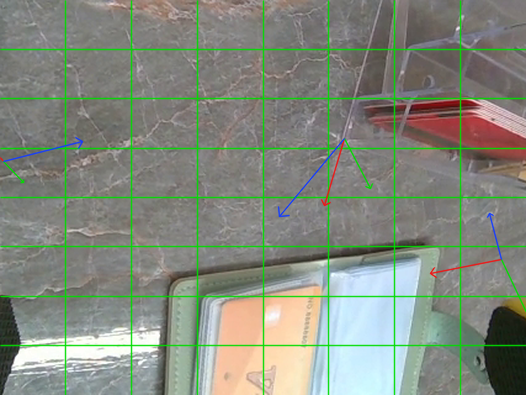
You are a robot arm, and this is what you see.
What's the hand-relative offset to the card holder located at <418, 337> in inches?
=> 3.7in to the right, 5.8in down and 5.1in forward, relative to the hand.
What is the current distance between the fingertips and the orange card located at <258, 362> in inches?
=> About 5.2in from the orange card located at <258, 362>.
